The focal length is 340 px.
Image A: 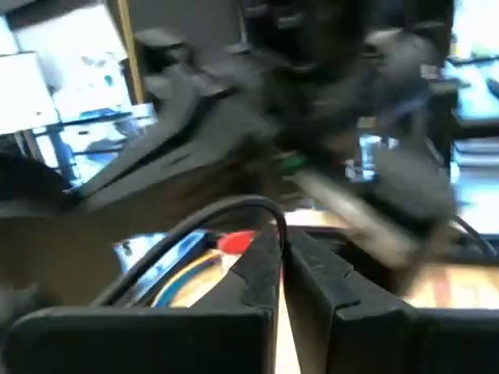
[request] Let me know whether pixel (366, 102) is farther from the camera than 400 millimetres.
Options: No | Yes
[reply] No
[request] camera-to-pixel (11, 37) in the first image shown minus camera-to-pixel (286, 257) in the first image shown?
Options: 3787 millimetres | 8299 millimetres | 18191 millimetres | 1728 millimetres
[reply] 3787 millimetres
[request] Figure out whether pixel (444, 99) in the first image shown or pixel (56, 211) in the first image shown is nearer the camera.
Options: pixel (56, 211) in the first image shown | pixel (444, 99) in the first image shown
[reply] pixel (56, 211) in the first image shown
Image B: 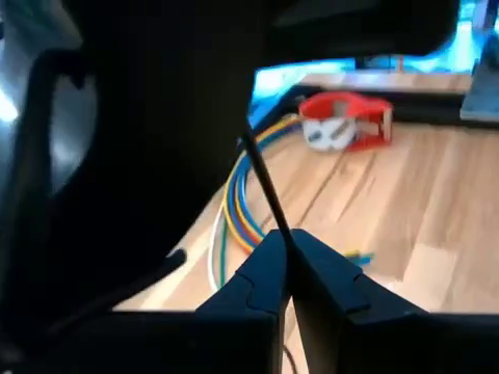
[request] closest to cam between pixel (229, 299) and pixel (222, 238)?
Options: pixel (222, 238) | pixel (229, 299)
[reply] pixel (229, 299)
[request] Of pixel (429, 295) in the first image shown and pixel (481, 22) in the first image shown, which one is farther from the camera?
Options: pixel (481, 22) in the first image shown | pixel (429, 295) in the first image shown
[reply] pixel (481, 22) in the first image shown
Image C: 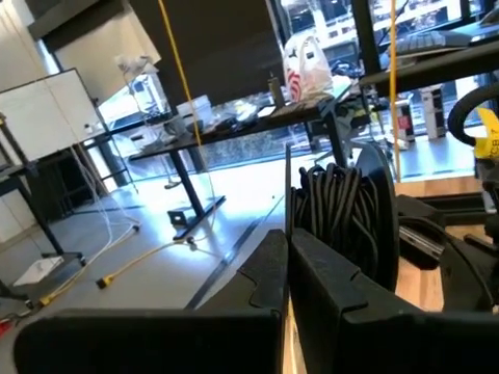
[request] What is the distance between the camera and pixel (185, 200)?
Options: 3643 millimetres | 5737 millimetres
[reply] 3643 millimetres
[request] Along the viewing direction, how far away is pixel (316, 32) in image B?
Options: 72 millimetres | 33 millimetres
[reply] 72 millimetres
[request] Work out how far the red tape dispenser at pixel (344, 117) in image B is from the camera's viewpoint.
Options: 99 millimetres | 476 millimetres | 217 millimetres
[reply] 476 millimetres
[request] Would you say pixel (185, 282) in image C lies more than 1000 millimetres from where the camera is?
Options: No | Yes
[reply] Yes
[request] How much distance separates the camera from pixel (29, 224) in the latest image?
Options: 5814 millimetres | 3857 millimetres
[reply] 3857 millimetres
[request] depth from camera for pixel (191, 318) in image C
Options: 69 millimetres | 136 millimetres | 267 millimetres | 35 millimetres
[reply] 35 millimetres
